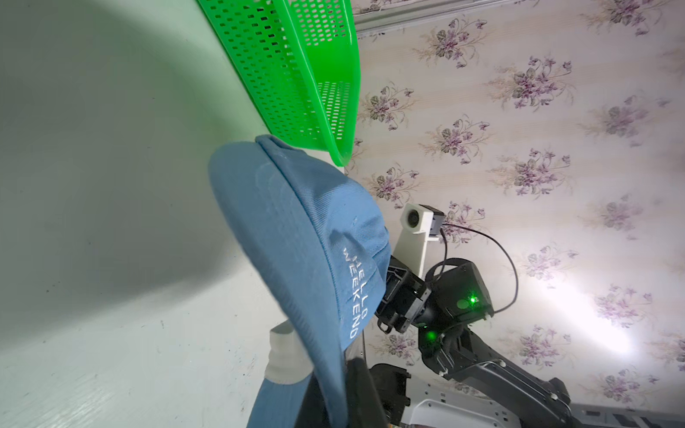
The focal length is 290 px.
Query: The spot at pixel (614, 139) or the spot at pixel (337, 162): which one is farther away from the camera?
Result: The spot at pixel (614, 139)
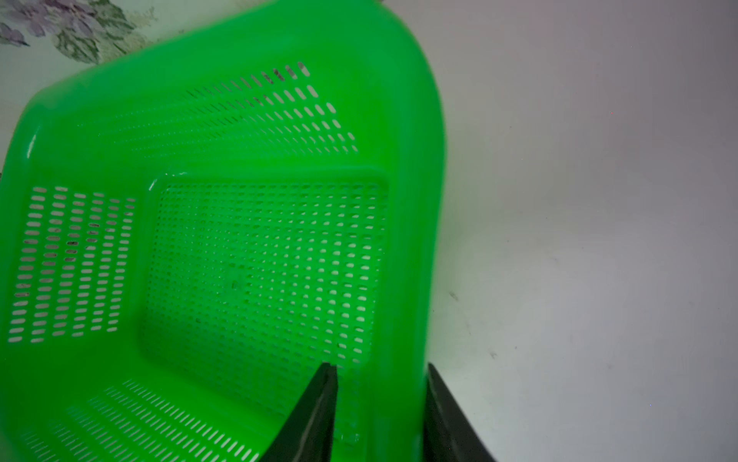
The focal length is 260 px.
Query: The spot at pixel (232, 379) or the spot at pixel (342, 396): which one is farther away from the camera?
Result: The spot at pixel (232, 379)
